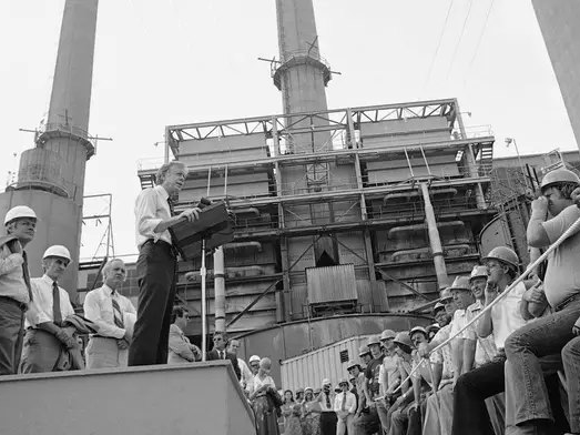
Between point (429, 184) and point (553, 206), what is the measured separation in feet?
76.4

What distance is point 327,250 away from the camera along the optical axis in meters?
26.8

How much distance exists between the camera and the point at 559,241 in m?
2.92

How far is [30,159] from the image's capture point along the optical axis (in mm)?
25583

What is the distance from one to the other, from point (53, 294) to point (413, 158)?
977 inches

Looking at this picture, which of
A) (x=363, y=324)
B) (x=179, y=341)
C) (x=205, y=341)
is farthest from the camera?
(x=363, y=324)

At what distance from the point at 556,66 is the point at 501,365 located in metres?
4.39

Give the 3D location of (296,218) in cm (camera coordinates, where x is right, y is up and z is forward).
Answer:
(33, -3, 2735)

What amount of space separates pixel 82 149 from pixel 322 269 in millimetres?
13856

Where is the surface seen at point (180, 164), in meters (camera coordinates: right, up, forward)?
(-0.87, 0.42, 4.53)

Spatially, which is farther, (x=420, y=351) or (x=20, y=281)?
(x=420, y=351)

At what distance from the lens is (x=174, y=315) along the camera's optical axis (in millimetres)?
6092

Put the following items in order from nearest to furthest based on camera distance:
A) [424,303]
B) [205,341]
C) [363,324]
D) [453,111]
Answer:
[205,341], [363,324], [424,303], [453,111]

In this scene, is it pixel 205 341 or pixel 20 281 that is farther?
pixel 20 281

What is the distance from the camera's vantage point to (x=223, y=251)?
85.1 feet

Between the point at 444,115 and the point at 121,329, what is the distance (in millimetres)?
27739

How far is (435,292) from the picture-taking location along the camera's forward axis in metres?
25.6

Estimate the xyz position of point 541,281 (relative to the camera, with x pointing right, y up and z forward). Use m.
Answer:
(1.78, -0.45, 3.95)

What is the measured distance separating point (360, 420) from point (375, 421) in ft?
0.70

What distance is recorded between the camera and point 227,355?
25.7ft

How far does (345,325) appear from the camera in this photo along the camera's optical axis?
835 inches

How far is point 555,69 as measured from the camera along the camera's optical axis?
6631 mm

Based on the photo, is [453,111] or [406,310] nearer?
[406,310]
